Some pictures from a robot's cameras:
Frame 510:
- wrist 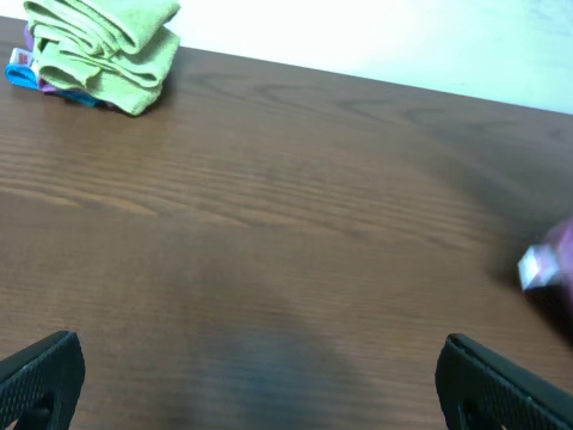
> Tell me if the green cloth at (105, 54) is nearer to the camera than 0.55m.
yep
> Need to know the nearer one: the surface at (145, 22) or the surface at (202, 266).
the surface at (202, 266)
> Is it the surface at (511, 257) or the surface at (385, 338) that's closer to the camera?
the surface at (385, 338)
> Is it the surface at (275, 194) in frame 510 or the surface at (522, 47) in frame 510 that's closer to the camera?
the surface at (275, 194) in frame 510
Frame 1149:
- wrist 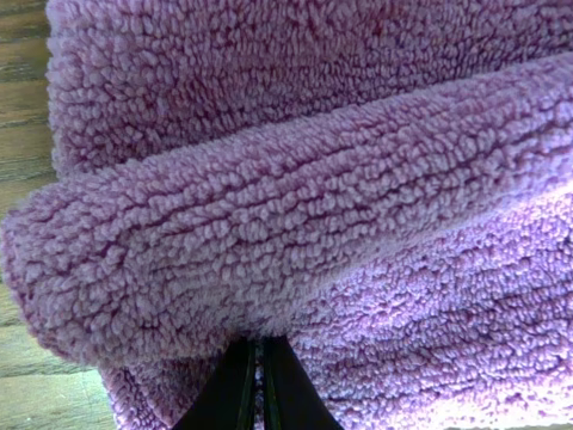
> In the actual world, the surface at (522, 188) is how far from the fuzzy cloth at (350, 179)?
0.04m
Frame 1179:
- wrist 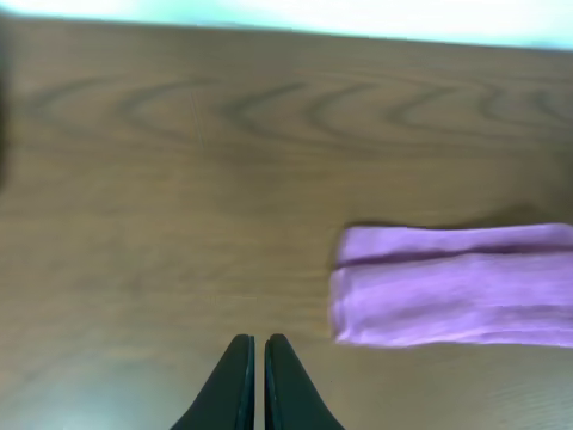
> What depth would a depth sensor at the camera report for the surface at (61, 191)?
0.35m
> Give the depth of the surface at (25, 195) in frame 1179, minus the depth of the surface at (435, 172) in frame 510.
-0.11m
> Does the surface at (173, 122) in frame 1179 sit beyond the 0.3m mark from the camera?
yep
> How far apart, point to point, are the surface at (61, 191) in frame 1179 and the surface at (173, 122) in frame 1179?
0.13m
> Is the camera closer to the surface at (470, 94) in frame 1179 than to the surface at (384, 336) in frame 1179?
nope
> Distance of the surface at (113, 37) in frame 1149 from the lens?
0.07m
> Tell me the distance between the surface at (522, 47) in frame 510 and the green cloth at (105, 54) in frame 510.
0.61m
